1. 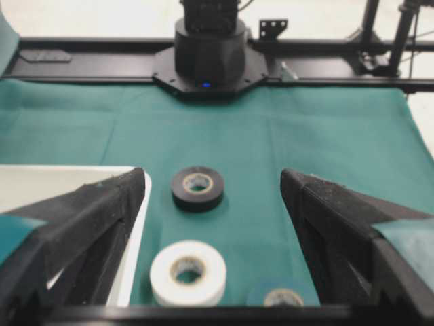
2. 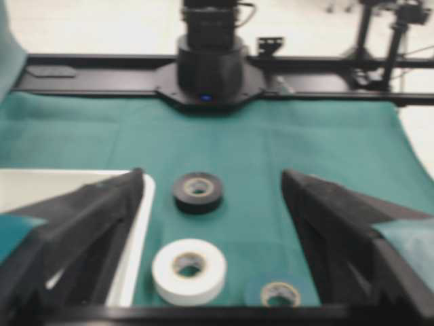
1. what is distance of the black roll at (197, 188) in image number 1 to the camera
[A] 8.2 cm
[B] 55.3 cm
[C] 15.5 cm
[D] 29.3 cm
[B] 55.3 cm
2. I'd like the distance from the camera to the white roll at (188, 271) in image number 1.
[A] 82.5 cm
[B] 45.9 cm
[B] 45.9 cm
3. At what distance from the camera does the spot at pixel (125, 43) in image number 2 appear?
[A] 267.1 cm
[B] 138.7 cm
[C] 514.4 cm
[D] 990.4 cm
[A] 267.1 cm
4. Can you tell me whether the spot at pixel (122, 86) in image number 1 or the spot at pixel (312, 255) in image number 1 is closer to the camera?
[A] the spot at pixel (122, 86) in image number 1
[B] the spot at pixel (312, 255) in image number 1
[B] the spot at pixel (312, 255) in image number 1
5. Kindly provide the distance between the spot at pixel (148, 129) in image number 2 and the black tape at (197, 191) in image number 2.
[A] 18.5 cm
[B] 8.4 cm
[A] 18.5 cm
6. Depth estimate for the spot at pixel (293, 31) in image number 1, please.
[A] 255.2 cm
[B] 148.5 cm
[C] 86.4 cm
[A] 255.2 cm
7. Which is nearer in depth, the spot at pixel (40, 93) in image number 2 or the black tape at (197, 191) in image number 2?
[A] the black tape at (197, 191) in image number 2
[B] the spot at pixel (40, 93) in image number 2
[A] the black tape at (197, 191) in image number 2
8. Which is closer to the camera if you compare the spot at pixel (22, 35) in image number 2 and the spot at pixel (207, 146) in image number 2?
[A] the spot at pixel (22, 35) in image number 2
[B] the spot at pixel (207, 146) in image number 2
[B] the spot at pixel (207, 146) in image number 2
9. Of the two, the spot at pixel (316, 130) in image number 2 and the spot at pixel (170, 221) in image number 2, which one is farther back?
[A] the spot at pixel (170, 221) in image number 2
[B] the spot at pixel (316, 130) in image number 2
[B] the spot at pixel (316, 130) in image number 2
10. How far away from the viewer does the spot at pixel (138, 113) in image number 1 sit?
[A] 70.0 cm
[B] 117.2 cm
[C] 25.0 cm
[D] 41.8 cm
[A] 70.0 cm
